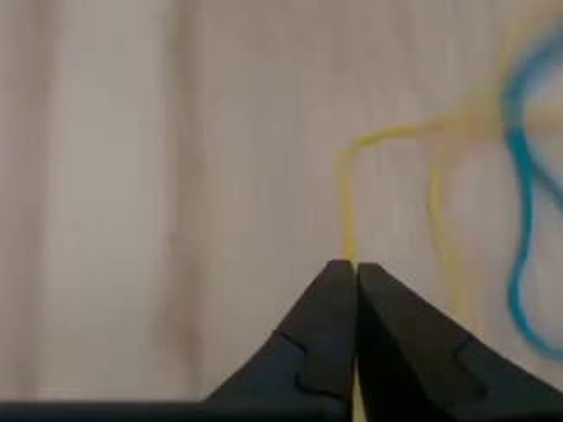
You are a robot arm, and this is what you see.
Estimate how far from the lens the point at (47, 183) is.
=> 177mm
What distance separates the point at (534, 339) from the point at (91, 264)?
=> 124mm
Need depth of the point at (98, 254) from the camera.
=> 168mm
The point at (534, 339) further away than the point at (91, 264)? Return a boolean.
=> false
the depth at the point at (183, 89)?
=> 176mm
How far back from the lens is the point at (294, 263)?
=> 157mm
Estimate depth: the point at (35, 84).
=> 187mm
